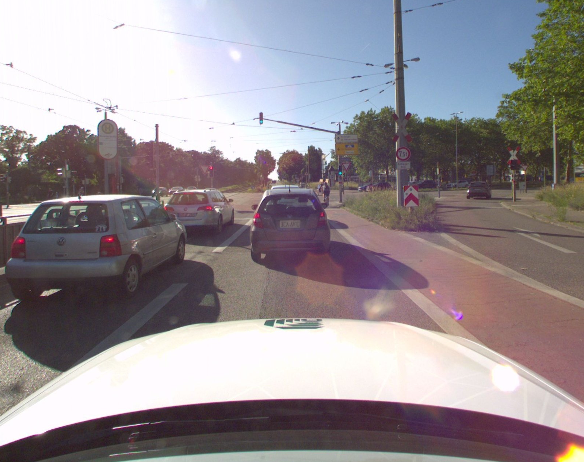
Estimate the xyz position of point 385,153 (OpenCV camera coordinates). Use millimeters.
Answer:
(19406, -16031, 72448)

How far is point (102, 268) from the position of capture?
4.72 metres

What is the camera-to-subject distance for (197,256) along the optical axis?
8.12m

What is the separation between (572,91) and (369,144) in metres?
55.1

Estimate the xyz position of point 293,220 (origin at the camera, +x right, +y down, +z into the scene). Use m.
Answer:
(0.02, -0.24, 7.09)

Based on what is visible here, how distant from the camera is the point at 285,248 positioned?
7.06m

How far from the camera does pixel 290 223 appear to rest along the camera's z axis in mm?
7038

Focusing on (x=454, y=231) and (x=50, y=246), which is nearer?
(x=50, y=246)

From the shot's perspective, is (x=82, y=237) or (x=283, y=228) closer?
(x=82, y=237)

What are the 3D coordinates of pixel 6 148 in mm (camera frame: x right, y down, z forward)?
(-49941, -14222, 59882)

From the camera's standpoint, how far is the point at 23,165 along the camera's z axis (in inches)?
2393

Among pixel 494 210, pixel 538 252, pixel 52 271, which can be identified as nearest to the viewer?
pixel 52 271

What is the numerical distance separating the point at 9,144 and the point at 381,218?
233ft

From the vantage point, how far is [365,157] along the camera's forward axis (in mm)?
75422

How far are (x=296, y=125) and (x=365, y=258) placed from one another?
21.8 meters

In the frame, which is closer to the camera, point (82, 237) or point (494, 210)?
point (82, 237)

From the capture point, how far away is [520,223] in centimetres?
1378

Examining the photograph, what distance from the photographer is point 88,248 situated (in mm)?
4742

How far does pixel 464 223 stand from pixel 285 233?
32.1ft

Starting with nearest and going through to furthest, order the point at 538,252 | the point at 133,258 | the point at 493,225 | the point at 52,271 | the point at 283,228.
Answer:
the point at 52,271 → the point at 133,258 → the point at 283,228 → the point at 538,252 → the point at 493,225

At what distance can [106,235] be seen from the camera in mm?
4779

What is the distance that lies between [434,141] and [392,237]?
75.1 meters

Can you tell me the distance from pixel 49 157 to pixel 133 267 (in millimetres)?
73038
